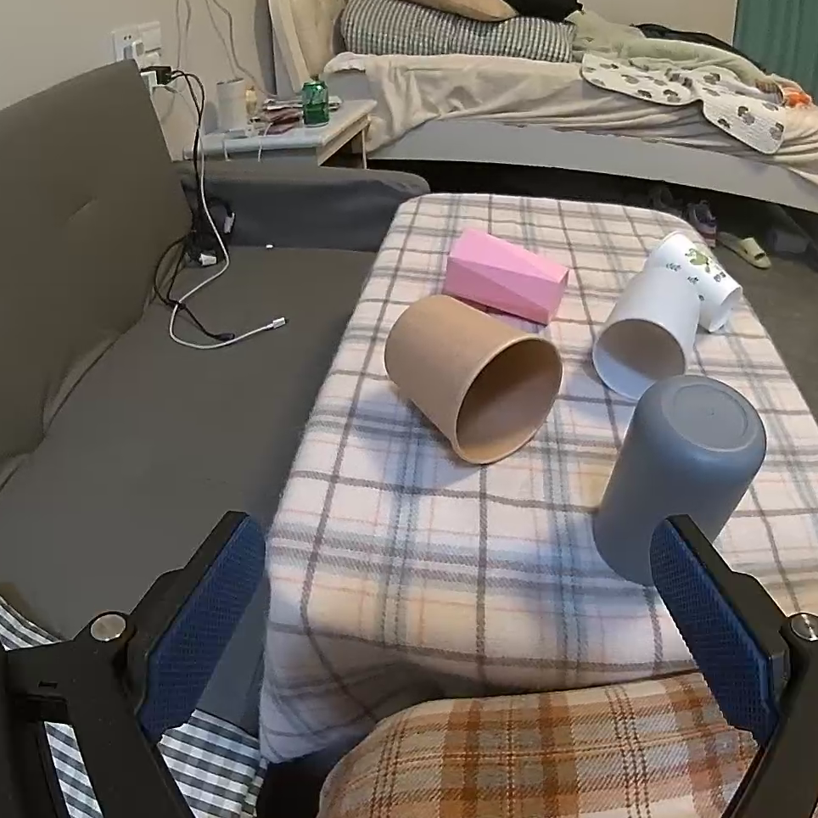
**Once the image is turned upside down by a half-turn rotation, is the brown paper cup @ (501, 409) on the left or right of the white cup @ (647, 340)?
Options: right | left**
right

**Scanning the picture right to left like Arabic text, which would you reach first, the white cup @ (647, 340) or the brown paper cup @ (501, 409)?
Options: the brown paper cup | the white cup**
the white cup

